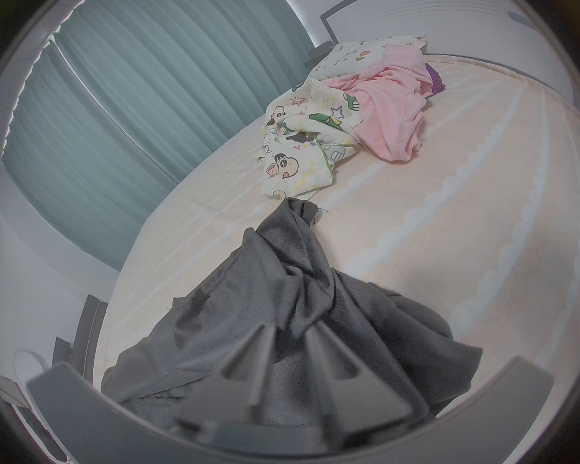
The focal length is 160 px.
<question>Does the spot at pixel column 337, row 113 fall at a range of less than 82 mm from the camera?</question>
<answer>No.</answer>
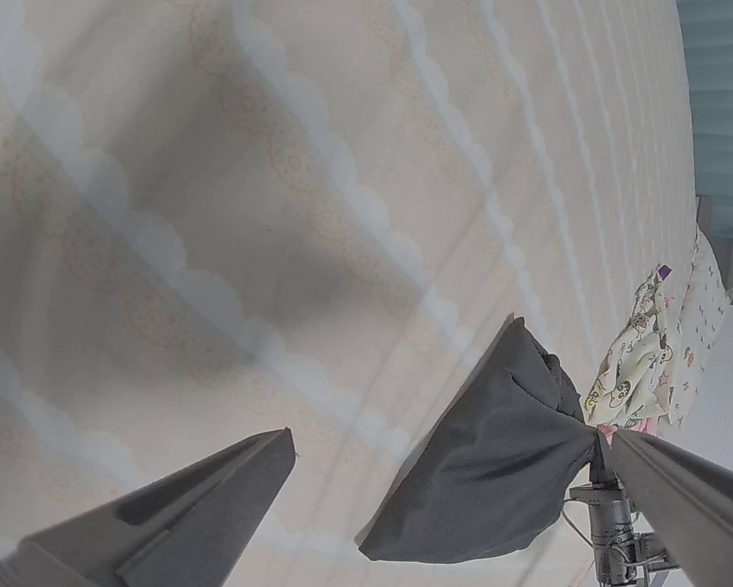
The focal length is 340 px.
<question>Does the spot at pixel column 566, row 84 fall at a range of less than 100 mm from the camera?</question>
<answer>No.</answer>
